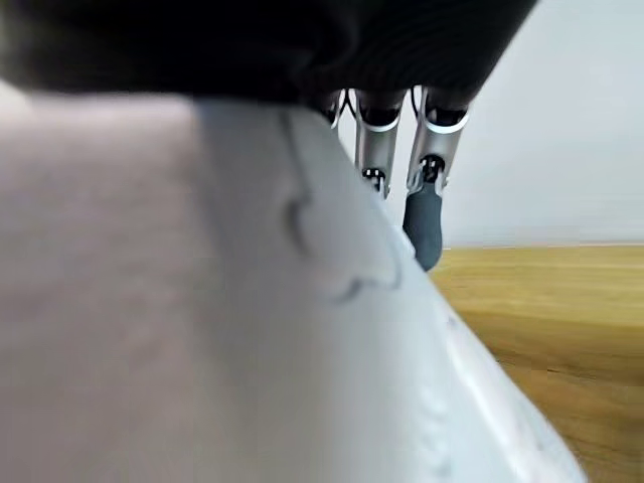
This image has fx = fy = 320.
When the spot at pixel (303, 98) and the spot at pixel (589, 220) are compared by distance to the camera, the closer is the spot at pixel (303, 98).
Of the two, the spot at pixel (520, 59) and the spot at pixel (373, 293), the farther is the spot at pixel (520, 59).
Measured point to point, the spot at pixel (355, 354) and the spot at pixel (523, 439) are 4.9 cm apart.
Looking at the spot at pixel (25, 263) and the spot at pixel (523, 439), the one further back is the spot at pixel (523, 439).
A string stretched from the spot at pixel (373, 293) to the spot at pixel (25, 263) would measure 5.6 cm.
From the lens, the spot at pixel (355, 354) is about 6.0 cm away.
